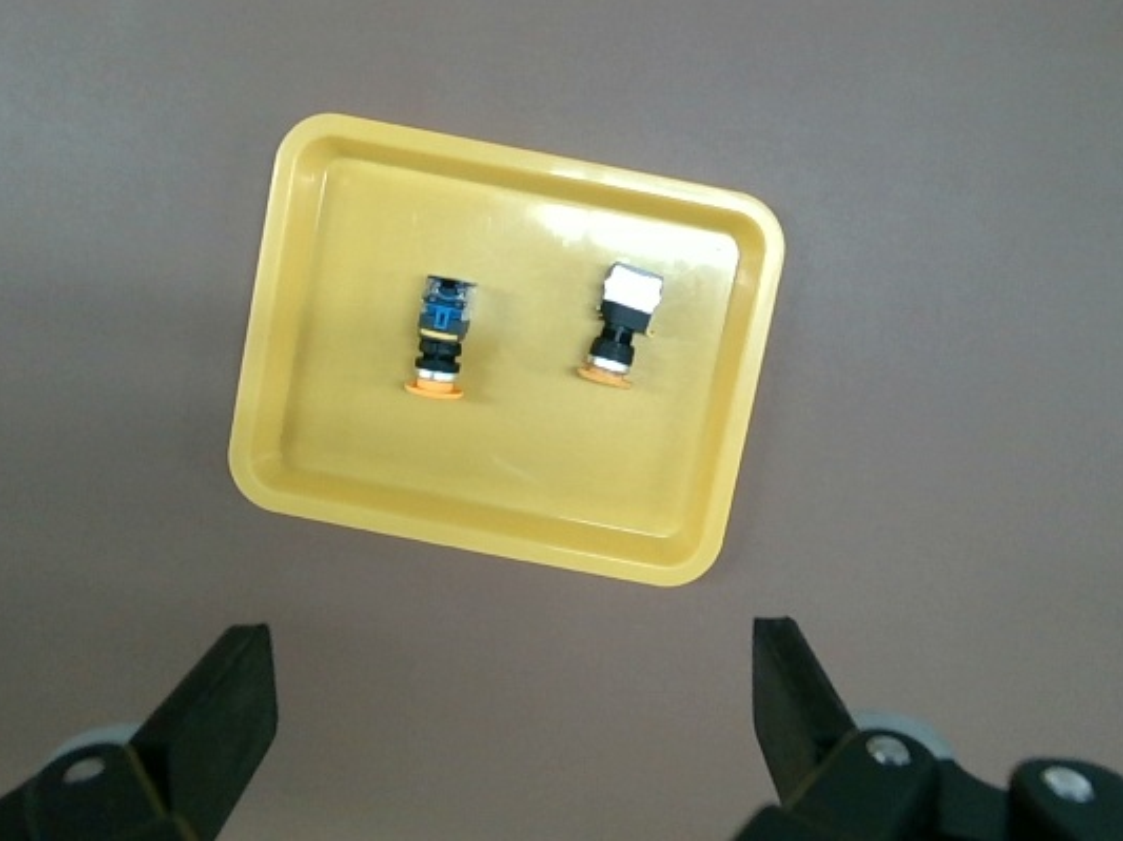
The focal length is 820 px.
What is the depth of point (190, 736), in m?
0.12
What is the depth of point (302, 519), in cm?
56.7
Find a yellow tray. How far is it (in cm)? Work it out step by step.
Position in the image: (550, 466)
Endpoints: (253, 302), (751, 398)
Apparent span = sqrt((751 - 253)^2 + (398 - 302)^2) = 507 px
True span: about 33.0 cm
Distance = focal length * true span / apparent span = 820 * 33.0 / 507 = 53.4 cm
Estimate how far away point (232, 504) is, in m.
0.57
